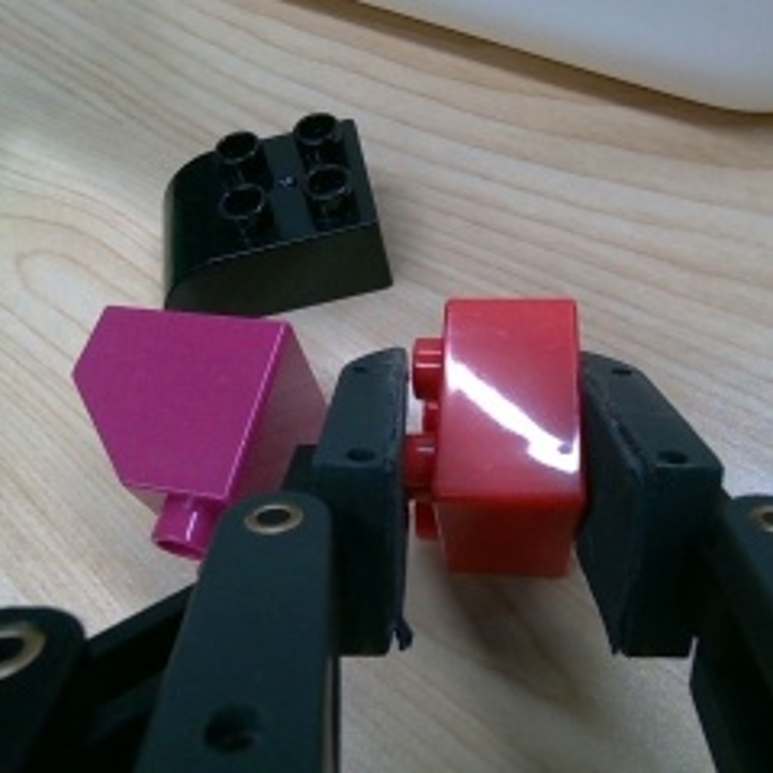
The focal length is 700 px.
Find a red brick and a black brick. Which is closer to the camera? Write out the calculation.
Red brick: at (510, 468), depth ≈ 8.2 cm
Black brick: at (278, 210), depth ≈ 13.4 cm
Comparison: 8.2 < 13.4
Closer to the camera: red brick
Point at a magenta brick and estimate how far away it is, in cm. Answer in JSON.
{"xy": [198, 400], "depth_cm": 9.8}
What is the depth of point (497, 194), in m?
0.156
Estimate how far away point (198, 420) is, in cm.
9.7
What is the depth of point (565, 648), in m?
0.105
